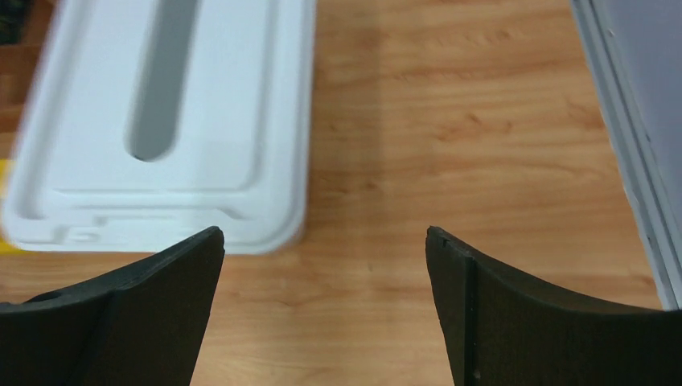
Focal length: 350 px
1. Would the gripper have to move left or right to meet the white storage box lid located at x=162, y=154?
Left
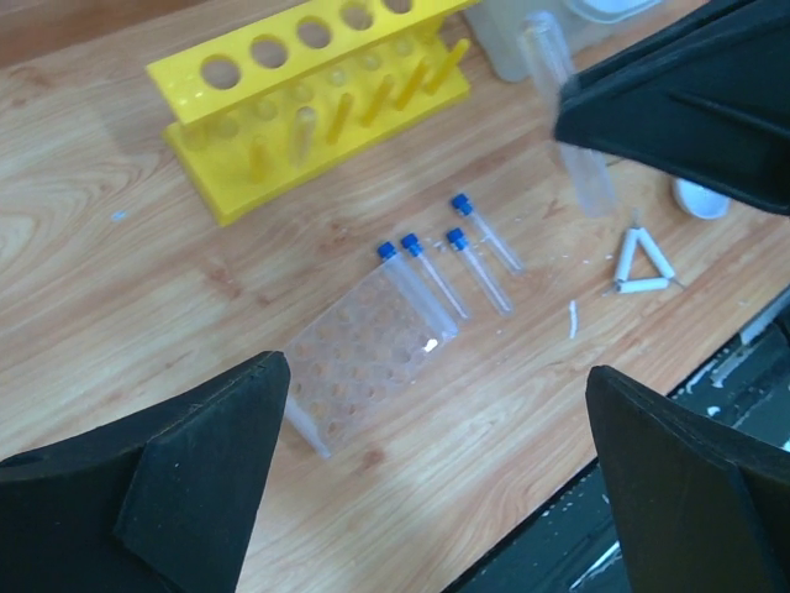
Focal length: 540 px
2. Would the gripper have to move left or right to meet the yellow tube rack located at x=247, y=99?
Left
